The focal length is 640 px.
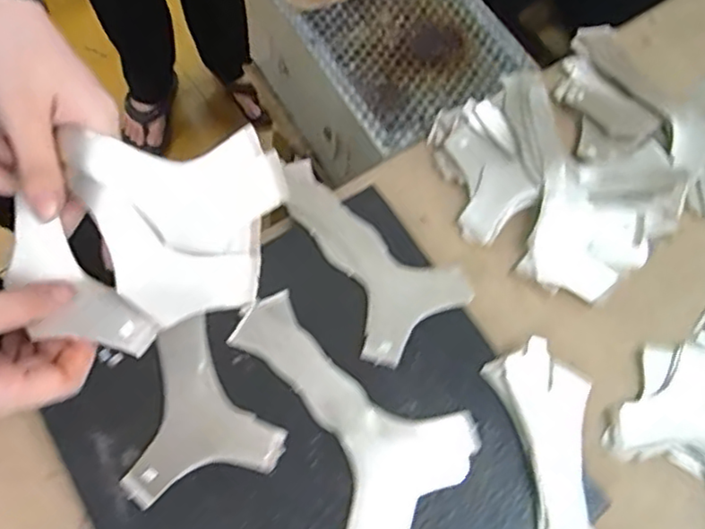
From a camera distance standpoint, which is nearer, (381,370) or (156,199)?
(156,199)

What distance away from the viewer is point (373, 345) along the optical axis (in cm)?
47.0

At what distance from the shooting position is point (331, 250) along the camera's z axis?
507mm

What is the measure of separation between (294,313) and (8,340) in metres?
0.193

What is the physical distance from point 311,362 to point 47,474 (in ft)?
0.640

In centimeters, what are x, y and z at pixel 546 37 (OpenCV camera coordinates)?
(27.4, -32.0, 89.2)

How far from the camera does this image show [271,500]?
1.402 ft

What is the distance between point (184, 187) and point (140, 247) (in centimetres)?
4.2

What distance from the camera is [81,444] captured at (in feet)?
1.445

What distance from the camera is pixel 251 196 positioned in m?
0.382

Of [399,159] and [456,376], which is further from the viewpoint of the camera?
[399,159]

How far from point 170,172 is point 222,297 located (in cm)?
7.5

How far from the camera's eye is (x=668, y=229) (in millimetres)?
518

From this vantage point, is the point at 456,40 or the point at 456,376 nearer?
the point at 456,376

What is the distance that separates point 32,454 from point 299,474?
18.7cm

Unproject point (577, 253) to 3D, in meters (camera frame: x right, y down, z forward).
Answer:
(0.183, -0.009, 0.515)

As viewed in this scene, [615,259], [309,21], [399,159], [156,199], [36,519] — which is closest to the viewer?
[156,199]

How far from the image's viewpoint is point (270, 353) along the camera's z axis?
18.44 inches

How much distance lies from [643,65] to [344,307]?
38.7 centimetres

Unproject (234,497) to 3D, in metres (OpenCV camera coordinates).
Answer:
(-0.079, 0.155, 0.427)

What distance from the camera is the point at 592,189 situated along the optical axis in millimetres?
524

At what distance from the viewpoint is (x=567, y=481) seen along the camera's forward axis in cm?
43.1

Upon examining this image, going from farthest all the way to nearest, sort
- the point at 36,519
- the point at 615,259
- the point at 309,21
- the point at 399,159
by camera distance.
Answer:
the point at 309,21, the point at 399,159, the point at 615,259, the point at 36,519
